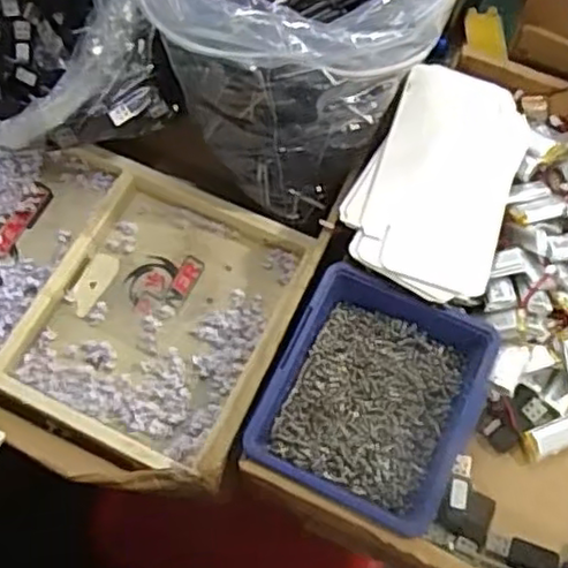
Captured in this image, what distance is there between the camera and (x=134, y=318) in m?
0.56

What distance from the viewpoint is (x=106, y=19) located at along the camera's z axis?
22.04 inches

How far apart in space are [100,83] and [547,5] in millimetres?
353

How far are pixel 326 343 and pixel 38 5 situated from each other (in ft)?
1.25

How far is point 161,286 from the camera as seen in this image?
0.57 meters

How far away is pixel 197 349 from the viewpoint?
55.3 cm

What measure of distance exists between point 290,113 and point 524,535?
0.31m

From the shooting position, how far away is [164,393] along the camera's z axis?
538 millimetres

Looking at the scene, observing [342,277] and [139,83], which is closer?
[342,277]

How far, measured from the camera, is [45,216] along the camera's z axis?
1.968 feet

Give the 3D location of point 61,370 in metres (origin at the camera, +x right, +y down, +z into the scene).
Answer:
(-0.157, 0.060, 0.544)

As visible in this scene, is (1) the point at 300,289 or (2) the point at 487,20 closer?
(1) the point at 300,289

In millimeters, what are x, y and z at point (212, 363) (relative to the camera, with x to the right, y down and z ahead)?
(-51, 55, 546)

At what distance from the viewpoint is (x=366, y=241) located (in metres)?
0.51

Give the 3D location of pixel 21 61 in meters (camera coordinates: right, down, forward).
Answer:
(-0.218, -0.185, 0.623)

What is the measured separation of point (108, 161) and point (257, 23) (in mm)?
208

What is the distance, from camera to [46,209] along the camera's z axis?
0.60 m

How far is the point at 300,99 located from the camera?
0.48 meters

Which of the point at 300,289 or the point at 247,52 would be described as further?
the point at 300,289

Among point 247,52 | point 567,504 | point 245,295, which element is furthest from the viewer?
point 245,295

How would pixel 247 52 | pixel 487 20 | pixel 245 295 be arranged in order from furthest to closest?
pixel 487 20 → pixel 245 295 → pixel 247 52

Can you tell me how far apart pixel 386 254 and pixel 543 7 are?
25.7 cm

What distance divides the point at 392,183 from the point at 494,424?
0.18m
